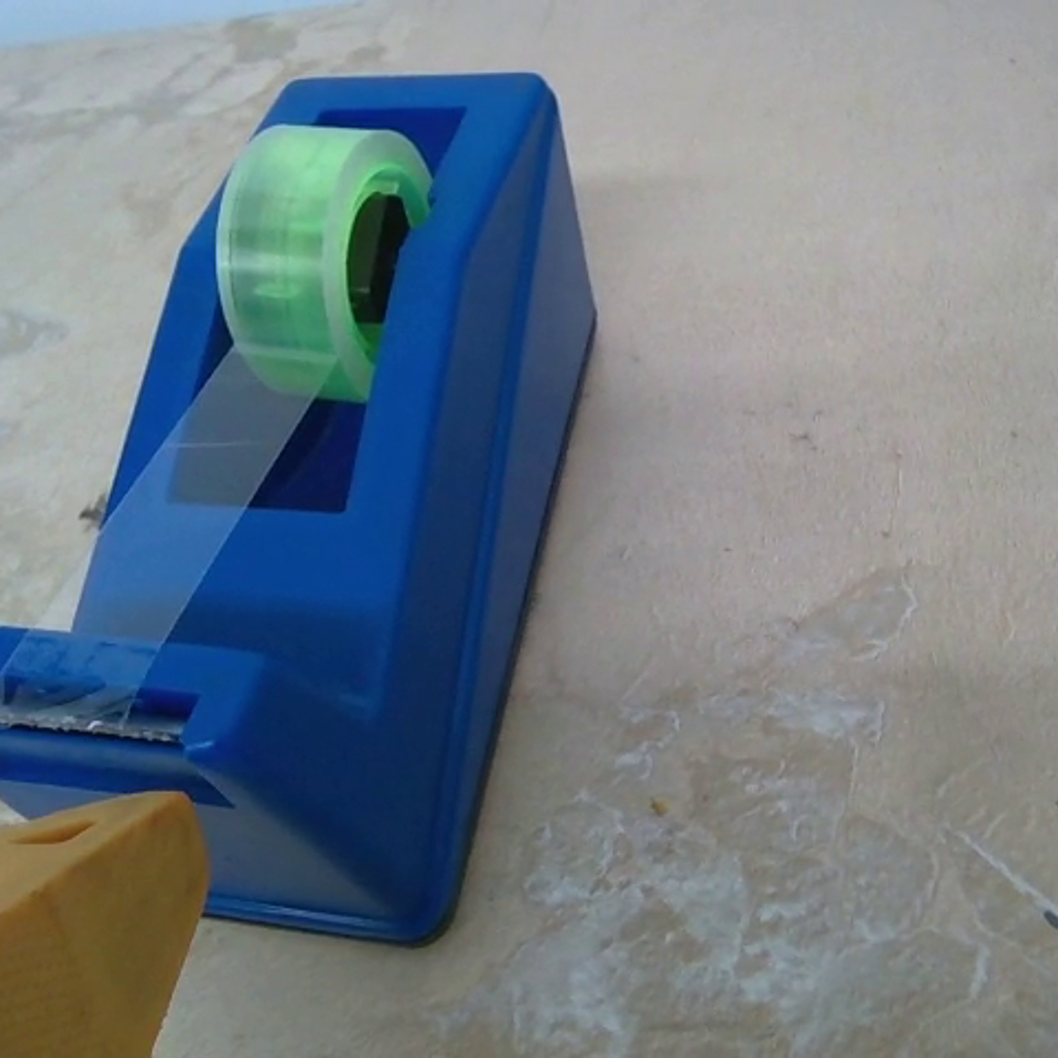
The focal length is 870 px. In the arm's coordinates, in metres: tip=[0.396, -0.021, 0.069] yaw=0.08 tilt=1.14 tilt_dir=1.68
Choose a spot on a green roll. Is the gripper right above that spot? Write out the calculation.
Green roll: pixel (322, 254)
Going straight down, the gripper lands at: (662, 953)
Offset right in the image: about -0.046 m
Offset up in the image: about 0.079 m
Image right, in the arm's axes = (cos(yaw), sin(yaw)) = (cos(0.08), sin(0.08)) = (0.997, 0.080)
Image up, in the arm's axes = (-sin(yaw), cos(yaw)) = (-0.080, 0.997)
Move = offset right * image right + offset up * image up = -0.046 * (0.997, 0.080) + 0.079 * (-0.080, 0.997) = (-0.052, 0.075) m
Goal = tip + move = (0.396, -0.021) + (-0.052, 0.075) = (0.344, 0.054) m
Distance to move = sqrt((-0.052)^2 + 0.075^2) = 0.091 m
Lined up (within 0.02 m)? 0.091 >= 0.02, so no
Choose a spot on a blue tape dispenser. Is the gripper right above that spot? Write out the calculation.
Blue tape dispenser: pixel (373, 552)
Going straight down, the gripper lands at: (662, 953)
Offset right in the image: about -0.039 m
Offset up in the image: about 0.042 m
Image right, in the arm's axes = (cos(yaw), sin(yaw)) = (cos(0.08), sin(0.08)) = (0.997, 0.080)
Image up, in the arm's axes = (-sin(yaw), cos(yaw)) = (-0.080, 0.997)
Move = offset right * image right + offset up * image up = -0.039 * (0.997, 0.080) + 0.042 * (-0.080, 0.997) = (-0.042, 0.039) m
Goal = tip + move = (0.396, -0.021) + (-0.042, 0.039) = (0.354, 0.018) m
Distance to move = sqrt((-0.042)^2 + 0.039^2) = 0.057 m
Lined up (within 0.02 m)? 0.057 >= 0.02, so no
